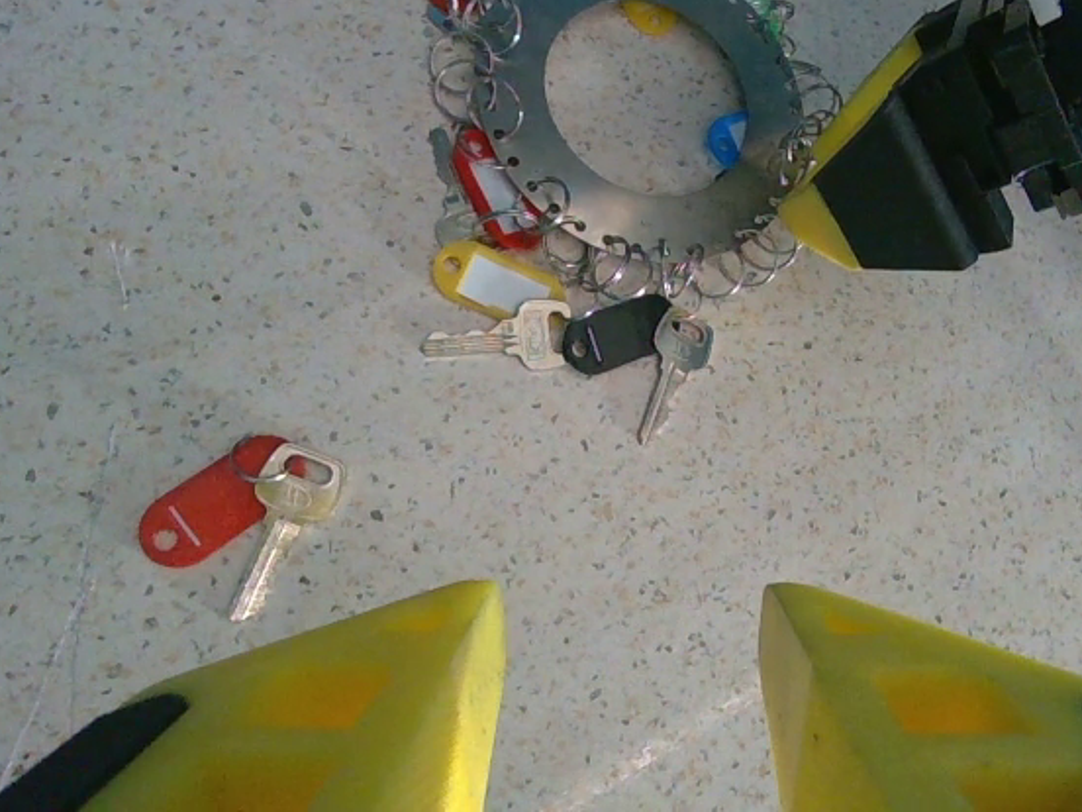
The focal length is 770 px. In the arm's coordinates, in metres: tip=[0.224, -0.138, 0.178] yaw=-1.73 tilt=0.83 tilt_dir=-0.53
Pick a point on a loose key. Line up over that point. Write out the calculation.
Loose key: at (279, 528)
Spot straight below the gripper: (445, 584)
Offset right in the picture: about -0.051 m
Offset up in the picture: about 0.016 m
Picture right, in the arm's axes = (cos(yaw), sin(yaw)) = (cos(-1.73), sin(-1.73)) = (-0.159, -0.987)
Picture up, in the arm's axes = (-sin(yaw), cos(yaw)) = (0.987, -0.159)
Move = offset right * picture right + offset up * picture up = -0.051 * (-0.159, -0.987) + 0.016 * (0.987, -0.159) = (0.024, 0.048) m
Target = tip + move = (0.224, -0.138) + (0.024, 0.048) = (0.248, -0.090) m
Distance to move = sqrt(0.024^2 + 0.048^2) = 0.054 m
Already lined up (within 0.02 m)? 0.054 >= 0.02, so no
